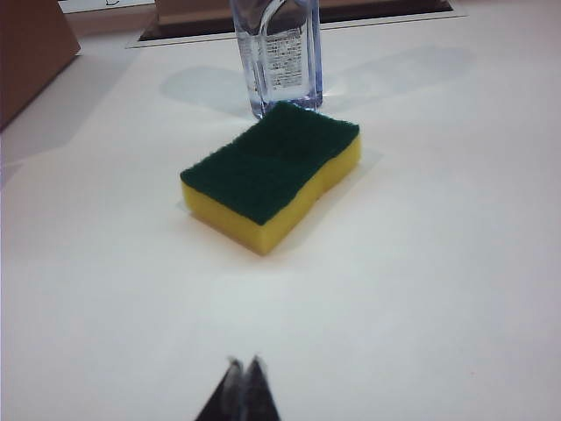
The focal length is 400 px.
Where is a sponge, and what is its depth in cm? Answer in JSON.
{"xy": [273, 180], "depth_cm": 23.9}
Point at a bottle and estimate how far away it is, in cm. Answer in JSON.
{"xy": [278, 57], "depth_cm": 29.0}
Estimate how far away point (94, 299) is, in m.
0.224
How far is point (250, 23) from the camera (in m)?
0.278
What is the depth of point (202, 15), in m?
0.538
